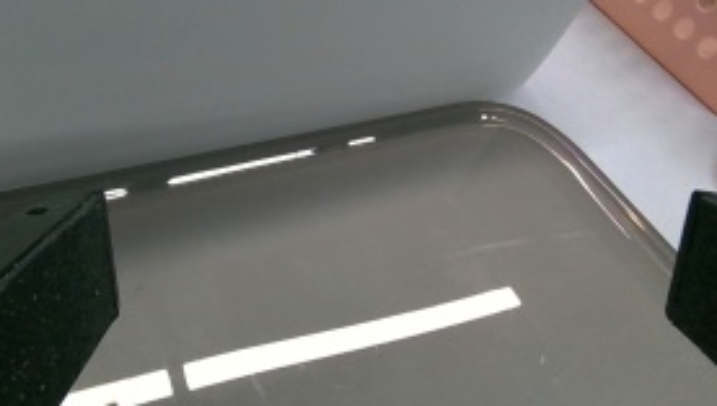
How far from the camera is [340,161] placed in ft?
0.59

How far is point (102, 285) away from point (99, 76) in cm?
5.9

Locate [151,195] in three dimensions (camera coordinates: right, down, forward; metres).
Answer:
(-0.056, -0.002, 0.150)

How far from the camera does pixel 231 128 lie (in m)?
0.16

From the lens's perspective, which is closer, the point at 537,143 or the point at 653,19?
the point at 537,143

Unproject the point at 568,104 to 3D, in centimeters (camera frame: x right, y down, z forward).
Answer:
(9.1, -4.3, 24.8)

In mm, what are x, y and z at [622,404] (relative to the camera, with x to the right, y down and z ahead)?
(71, 55, 155)

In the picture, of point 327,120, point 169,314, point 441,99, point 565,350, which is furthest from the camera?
point 441,99

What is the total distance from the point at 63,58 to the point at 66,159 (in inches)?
1.30

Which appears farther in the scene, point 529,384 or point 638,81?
point 638,81

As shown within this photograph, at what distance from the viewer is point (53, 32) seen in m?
0.11

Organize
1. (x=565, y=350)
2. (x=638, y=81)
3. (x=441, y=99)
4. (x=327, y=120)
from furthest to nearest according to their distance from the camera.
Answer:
(x=638, y=81)
(x=441, y=99)
(x=327, y=120)
(x=565, y=350)

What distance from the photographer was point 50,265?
0.07 meters

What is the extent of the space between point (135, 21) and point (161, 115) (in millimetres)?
31

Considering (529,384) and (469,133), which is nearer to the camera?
(529,384)

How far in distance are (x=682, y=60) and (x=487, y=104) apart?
0.13 metres

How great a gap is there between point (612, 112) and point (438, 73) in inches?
4.21

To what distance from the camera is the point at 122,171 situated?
15.1 cm

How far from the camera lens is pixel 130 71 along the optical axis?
125 millimetres

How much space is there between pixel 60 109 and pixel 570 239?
15.7 cm

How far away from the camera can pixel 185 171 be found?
0.517 ft

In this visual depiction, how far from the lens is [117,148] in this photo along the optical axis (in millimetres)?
144

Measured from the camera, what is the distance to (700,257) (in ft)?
0.28
